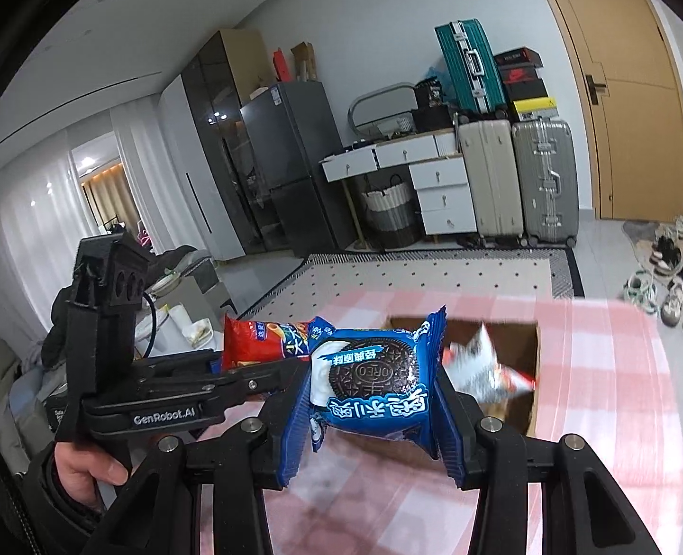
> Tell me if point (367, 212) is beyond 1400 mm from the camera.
Yes
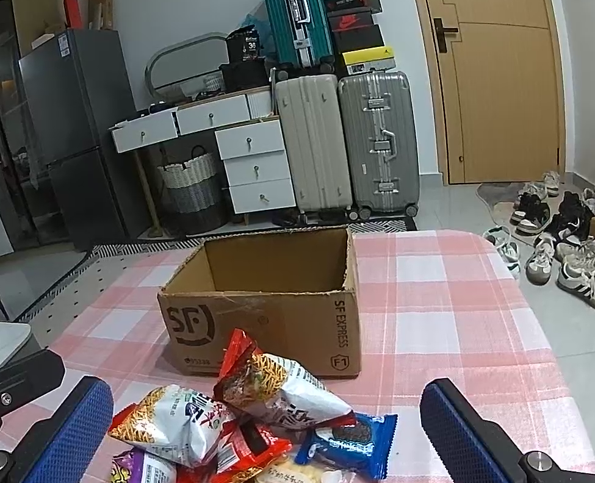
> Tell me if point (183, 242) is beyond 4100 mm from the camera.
No
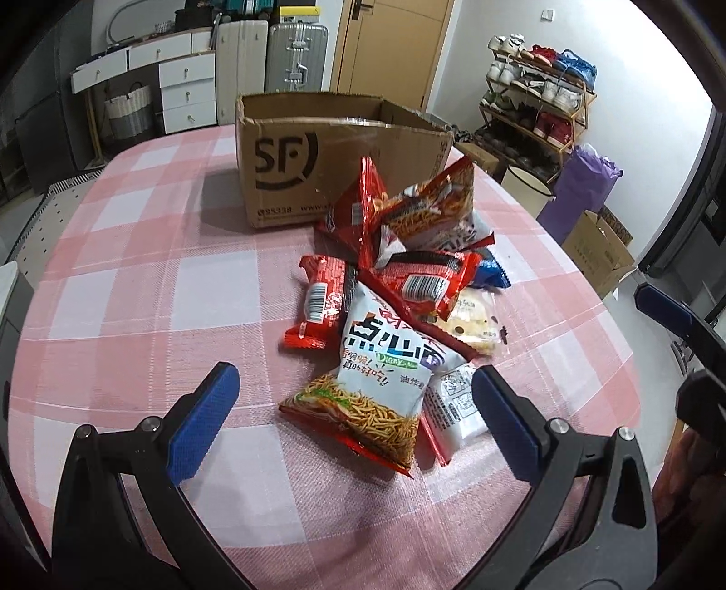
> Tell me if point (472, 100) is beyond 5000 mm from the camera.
No
